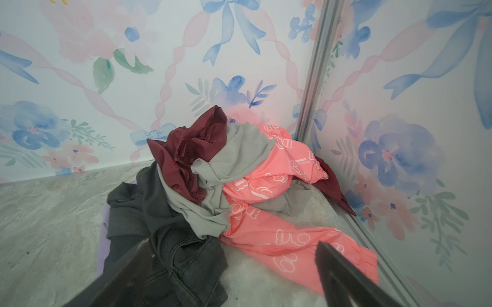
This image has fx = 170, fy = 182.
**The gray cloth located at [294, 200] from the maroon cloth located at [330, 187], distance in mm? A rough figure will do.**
~114 millimetres

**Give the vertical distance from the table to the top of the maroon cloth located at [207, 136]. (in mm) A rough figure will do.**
~207 millimetres

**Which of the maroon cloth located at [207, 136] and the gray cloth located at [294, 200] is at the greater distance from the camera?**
The gray cloth

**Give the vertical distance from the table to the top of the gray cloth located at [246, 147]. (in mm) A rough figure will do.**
~170 millimetres

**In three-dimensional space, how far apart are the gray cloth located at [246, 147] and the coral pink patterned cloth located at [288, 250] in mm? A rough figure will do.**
~201 millimetres

